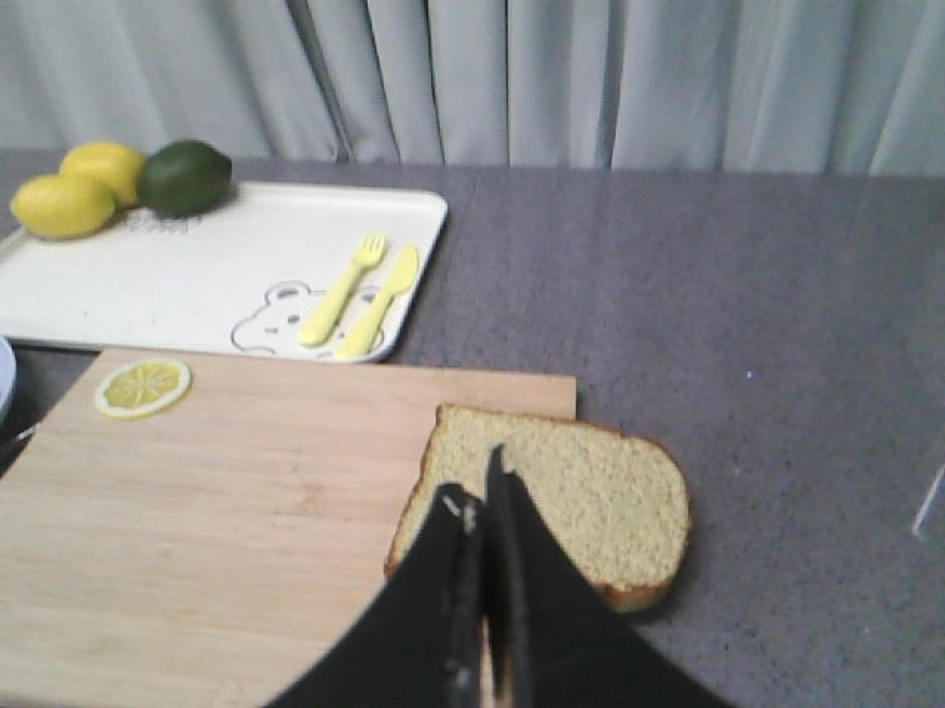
[request] Teleop check — nudging the hand 150 mm forward, would it still be short of the lemon at x=139, y=390?
A: No
B: Yes
[reply] B
[request] Checking alignment with the lemon at x=139, y=390: does the arm go left or right?
A: left
B: right
[reply] A
